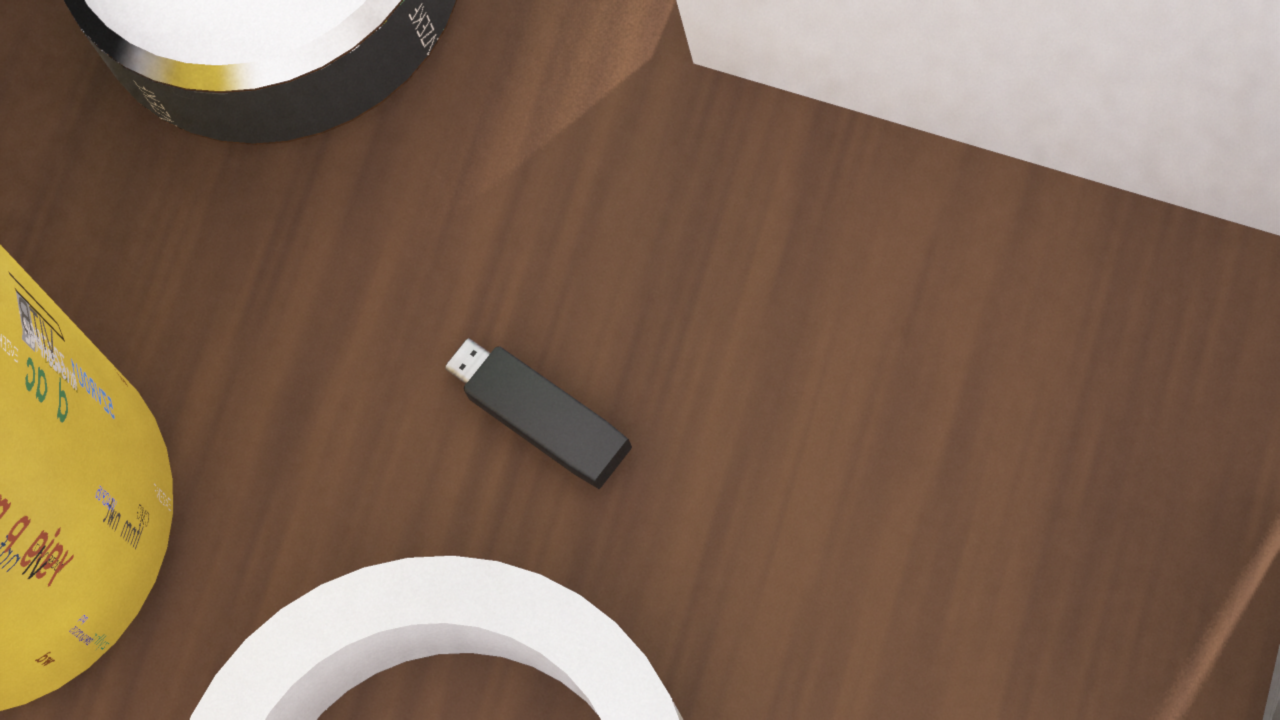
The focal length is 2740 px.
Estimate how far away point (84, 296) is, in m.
0.591
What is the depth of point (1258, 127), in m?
0.516
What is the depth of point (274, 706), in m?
0.528
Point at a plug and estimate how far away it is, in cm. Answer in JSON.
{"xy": [540, 412], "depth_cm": 56.0}
